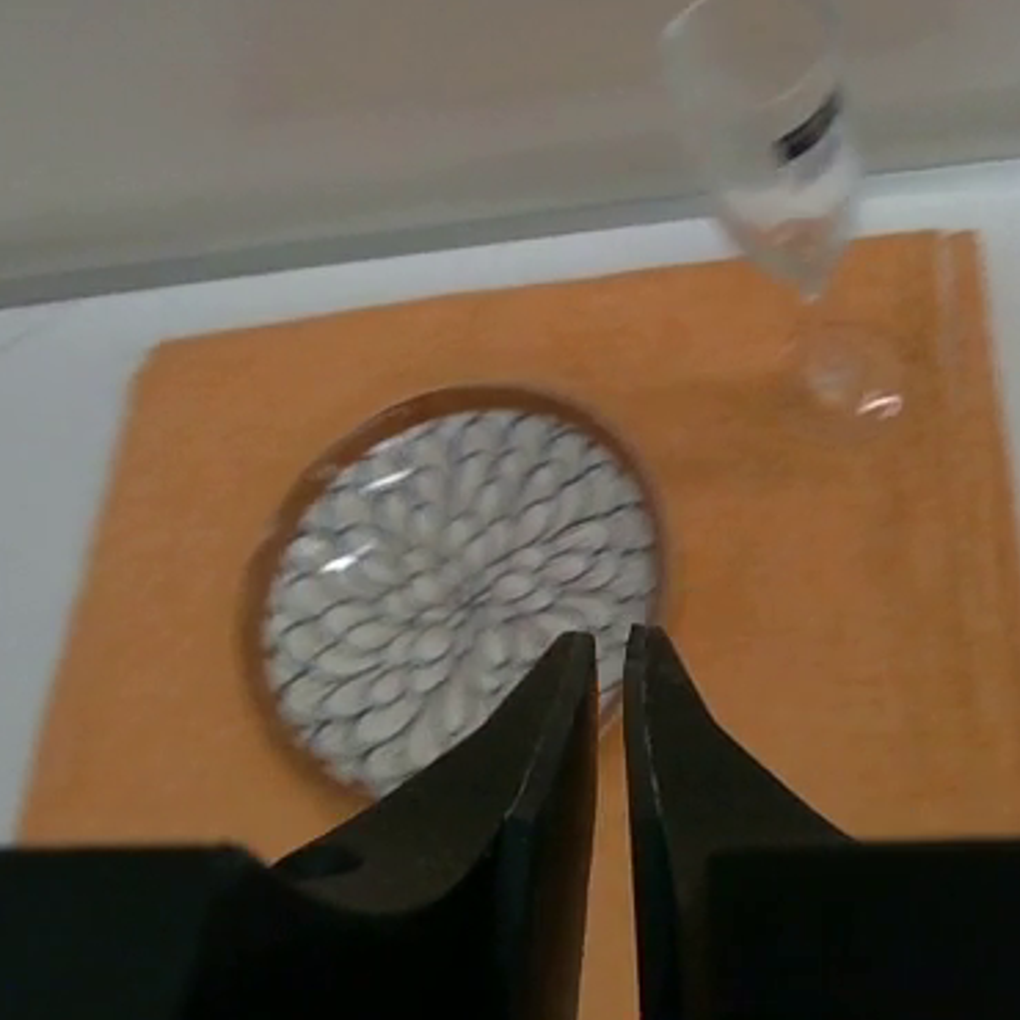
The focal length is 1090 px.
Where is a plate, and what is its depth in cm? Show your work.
Position in the image: (475, 525)
Edges: (252, 652), (652, 500)
Size in pixels = sqrt((652 - 252)**2 + (652 - 500)**2) = 428 px
Real size ~ 19.4 cm
Distance = focal length * real size / size in pixels = 1090 * 19.4 / 428 = 49.4 cm
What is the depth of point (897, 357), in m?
0.50
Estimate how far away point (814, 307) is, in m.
0.52
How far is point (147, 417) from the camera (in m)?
0.60
